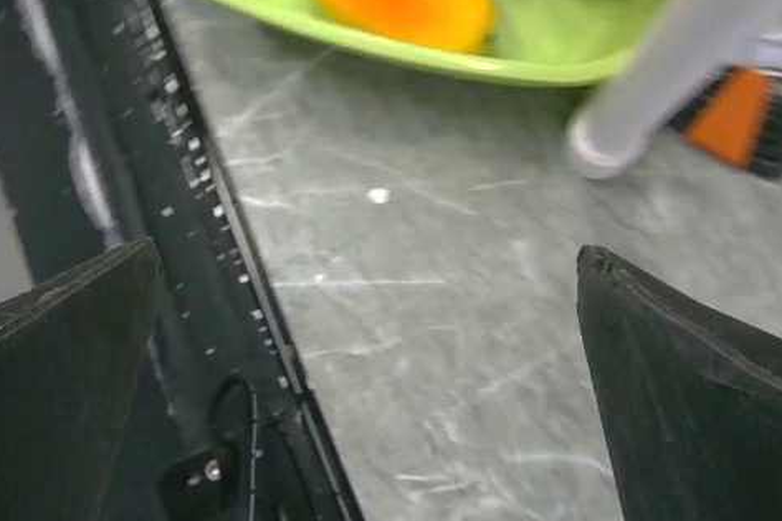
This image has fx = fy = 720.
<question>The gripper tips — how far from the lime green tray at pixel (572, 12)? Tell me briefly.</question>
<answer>About 29.6cm straight-line.</answer>
